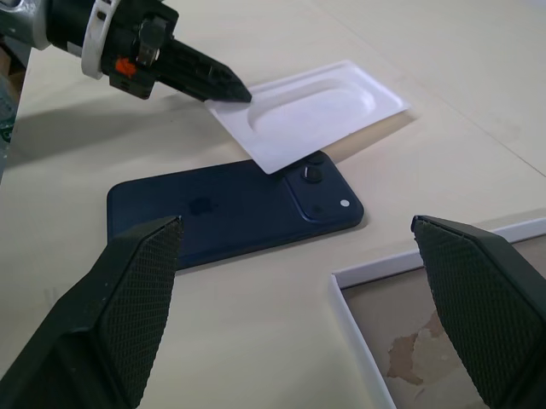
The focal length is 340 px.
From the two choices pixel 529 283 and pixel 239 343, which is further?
pixel 239 343

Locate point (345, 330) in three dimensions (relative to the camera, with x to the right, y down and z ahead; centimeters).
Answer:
(3.9, 6.3, 16.8)

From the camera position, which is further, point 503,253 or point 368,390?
point 368,390

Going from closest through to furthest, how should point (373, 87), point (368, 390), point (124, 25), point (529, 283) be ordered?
point (529, 283) < point (368, 390) < point (124, 25) < point (373, 87)

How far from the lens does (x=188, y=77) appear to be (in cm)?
25.7

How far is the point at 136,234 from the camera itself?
0.254ft

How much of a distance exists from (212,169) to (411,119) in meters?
0.18

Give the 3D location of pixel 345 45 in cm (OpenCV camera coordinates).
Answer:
(9.4, -19.3, 40.6)

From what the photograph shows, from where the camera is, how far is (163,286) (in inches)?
3.35

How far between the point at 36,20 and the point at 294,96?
0.662 feet

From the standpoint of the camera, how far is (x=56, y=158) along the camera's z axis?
262 millimetres

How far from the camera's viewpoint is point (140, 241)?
7.4 centimetres

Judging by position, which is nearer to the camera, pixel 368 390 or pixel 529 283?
pixel 529 283

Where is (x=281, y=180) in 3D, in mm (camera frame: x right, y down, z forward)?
(9, -17, 235)

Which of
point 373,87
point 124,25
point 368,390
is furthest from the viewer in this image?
point 373,87

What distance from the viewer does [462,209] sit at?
0.23 meters

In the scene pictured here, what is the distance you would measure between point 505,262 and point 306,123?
0.772ft

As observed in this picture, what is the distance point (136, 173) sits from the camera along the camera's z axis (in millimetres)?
250

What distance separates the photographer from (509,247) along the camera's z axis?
73mm

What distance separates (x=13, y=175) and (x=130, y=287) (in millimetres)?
248

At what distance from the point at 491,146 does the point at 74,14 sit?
1.063 ft

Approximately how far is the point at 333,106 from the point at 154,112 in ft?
0.53

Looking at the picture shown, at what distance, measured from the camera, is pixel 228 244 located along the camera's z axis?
201mm
